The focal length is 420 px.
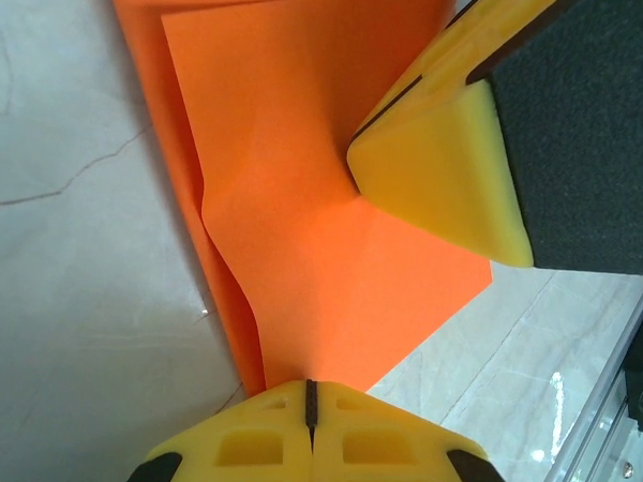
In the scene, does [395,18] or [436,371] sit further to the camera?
[436,371]

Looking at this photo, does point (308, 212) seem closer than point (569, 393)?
Yes

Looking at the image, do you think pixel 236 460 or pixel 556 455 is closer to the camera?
pixel 236 460

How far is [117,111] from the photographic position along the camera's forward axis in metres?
0.07

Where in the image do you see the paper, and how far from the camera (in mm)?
[326,256], 94 mm

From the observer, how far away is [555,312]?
184 millimetres

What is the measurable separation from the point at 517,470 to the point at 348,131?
0.16 meters

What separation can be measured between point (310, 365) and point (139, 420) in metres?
0.04

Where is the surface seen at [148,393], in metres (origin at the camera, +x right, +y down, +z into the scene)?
(-0.030, 0.027, 0.072)

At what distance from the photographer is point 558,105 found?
0.06m

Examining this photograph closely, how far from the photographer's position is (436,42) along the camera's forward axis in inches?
3.74

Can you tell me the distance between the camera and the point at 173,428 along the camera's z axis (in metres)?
0.07

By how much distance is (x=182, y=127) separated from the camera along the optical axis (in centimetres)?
7.0

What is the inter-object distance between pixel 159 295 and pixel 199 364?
0.02 m

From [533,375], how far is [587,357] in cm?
6.4

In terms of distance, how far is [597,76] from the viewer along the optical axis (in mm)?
53

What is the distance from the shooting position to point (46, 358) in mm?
61

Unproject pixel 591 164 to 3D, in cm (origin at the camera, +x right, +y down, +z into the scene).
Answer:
(3.8, -1.1, 6.0)
